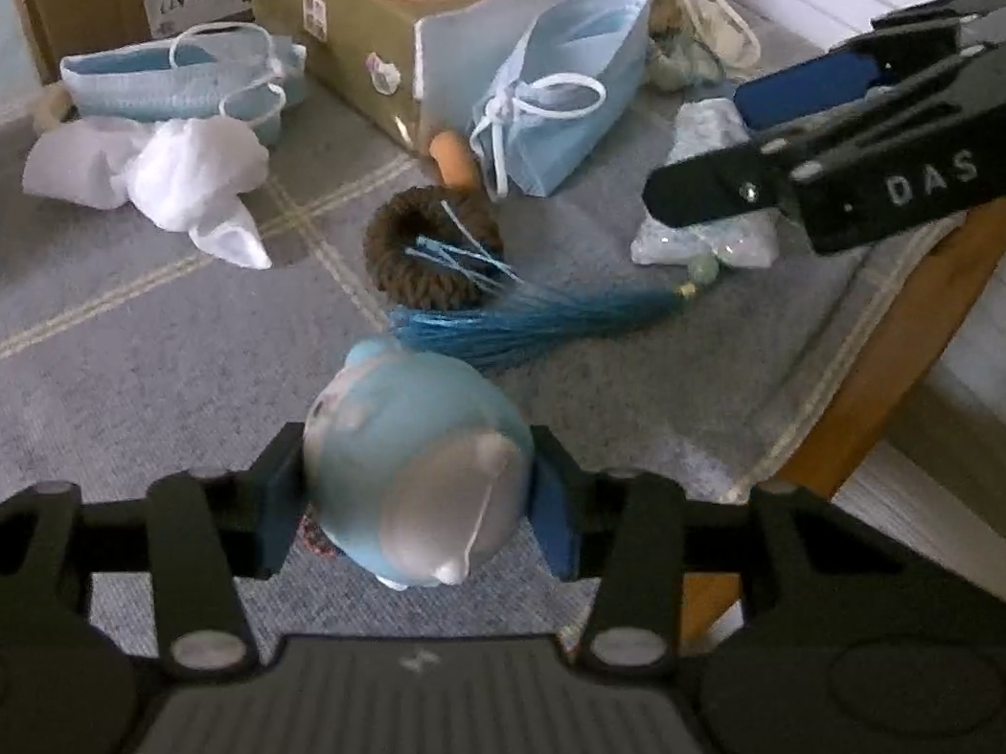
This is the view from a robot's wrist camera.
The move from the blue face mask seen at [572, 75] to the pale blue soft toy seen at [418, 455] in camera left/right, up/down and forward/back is 49 millimetres left, 93 millimetres down and 100 millimetres back.
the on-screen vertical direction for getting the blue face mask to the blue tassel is down
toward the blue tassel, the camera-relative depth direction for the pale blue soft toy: farther
